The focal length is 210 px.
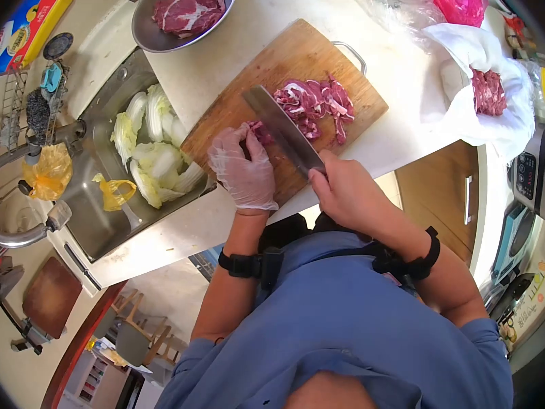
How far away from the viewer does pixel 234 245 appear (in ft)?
1.059

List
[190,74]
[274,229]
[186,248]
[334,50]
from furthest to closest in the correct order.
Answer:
[274,229], [186,248], [190,74], [334,50]

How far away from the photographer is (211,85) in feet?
1.040

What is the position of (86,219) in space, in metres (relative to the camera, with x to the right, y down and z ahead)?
(-0.731, 0.056, 0.584)

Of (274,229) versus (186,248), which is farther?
(274,229)

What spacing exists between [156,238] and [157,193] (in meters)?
0.119

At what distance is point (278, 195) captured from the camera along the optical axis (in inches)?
15.18

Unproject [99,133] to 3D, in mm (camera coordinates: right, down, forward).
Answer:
(-474, -198, 408)

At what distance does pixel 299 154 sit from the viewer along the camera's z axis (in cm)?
30.8

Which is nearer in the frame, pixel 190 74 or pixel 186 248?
pixel 190 74

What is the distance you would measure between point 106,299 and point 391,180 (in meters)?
1.713

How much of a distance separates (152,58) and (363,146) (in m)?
0.444

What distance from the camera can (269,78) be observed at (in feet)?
0.961

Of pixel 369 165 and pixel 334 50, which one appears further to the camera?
pixel 369 165

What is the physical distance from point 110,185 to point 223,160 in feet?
1.259

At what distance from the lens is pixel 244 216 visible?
32.7cm

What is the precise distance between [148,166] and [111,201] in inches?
9.04

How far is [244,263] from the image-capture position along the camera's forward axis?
316 millimetres

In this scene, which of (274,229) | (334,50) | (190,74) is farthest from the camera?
(274,229)

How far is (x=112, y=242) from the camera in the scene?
668mm

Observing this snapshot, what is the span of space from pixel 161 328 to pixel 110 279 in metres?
2.068

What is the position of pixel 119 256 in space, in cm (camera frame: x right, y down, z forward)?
(-47.8, 16.3, 51.7)

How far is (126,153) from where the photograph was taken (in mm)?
464
